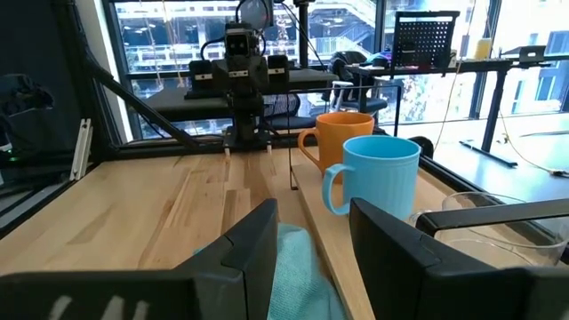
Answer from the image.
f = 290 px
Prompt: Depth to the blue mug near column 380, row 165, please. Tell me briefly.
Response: That's 29.6 cm.

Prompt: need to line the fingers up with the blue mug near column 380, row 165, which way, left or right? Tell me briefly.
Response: It's right for the blue mug near column 380, row 165.

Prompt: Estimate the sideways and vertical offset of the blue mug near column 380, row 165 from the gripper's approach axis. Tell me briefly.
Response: It's 8.2 cm right and 5.4 cm down.

